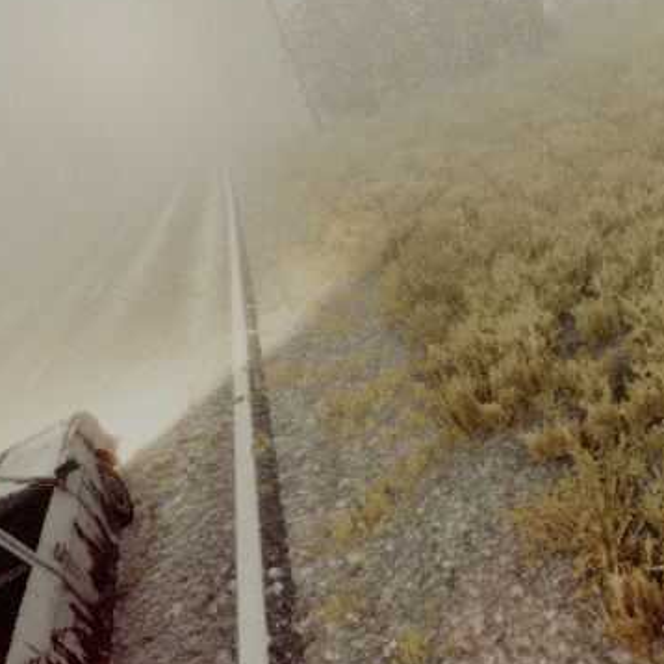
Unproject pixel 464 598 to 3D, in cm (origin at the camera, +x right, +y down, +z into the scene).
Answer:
(76, 146, 341)

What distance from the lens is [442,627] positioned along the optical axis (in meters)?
3.33

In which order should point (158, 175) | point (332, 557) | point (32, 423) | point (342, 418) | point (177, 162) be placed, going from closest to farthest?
point (332, 557) < point (342, 418) < point (32, 423) < point (158, 175) < point (177, 162)

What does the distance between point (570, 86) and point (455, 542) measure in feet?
38.3

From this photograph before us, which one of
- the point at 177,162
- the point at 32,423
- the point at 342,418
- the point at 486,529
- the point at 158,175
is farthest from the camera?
the point at 177,162

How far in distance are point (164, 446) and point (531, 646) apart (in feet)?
14.0

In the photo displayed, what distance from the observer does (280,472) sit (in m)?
5.24

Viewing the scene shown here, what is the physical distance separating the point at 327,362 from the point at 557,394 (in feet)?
9.42

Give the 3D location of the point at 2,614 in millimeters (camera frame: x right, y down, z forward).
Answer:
(-1697, 1454, 3501)

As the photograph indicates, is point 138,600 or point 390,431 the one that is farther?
point 390,431

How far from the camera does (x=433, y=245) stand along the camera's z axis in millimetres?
6894

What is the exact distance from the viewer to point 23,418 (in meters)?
9.00

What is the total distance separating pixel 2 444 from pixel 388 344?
5431 millimetres

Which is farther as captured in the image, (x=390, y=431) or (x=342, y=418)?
(x=342, y=418)

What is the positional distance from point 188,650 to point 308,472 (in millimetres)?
1557

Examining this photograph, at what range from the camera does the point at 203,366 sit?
780cm

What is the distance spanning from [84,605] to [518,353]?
3.37 meters

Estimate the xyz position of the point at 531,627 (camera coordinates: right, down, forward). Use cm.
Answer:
(102, 147, 307)

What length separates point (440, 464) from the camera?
4407 millimetres

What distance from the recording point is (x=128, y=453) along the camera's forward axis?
6.51m

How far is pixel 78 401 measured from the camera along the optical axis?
8.56 meters

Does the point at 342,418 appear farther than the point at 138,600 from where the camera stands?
Yes

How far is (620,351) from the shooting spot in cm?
447
